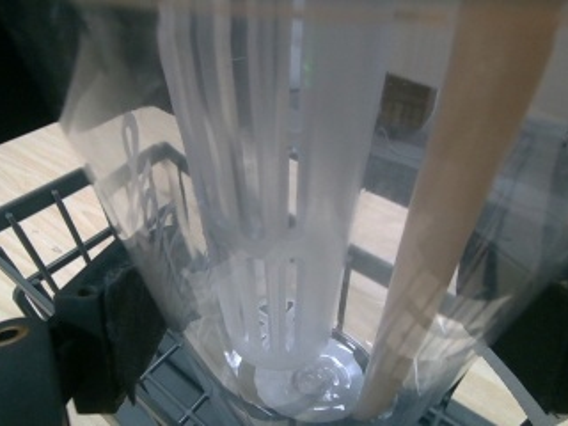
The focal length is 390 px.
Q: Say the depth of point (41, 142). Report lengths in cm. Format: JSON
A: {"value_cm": 39.5}
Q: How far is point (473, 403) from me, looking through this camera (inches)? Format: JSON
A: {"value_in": 7.9}
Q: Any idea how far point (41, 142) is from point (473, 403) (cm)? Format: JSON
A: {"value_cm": 43.6}
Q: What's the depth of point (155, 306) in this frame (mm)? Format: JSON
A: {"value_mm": 82}
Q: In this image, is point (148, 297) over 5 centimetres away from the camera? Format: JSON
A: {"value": true}
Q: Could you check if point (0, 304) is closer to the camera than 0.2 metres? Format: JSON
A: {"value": false}
